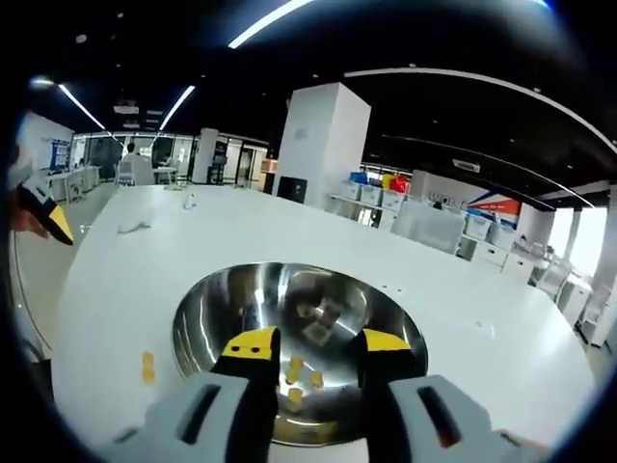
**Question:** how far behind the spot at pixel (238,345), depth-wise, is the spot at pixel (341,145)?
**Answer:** About 286.6 cm

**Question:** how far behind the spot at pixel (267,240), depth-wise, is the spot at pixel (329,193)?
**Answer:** About 247.5 cm

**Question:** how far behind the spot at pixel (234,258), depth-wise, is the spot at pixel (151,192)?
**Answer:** About 47.8 cm

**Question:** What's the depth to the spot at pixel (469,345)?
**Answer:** About 23.3 cm

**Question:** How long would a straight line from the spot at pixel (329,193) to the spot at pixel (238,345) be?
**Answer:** About 303.7 cm

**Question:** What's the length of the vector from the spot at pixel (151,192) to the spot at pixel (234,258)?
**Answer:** About 98.4 cm

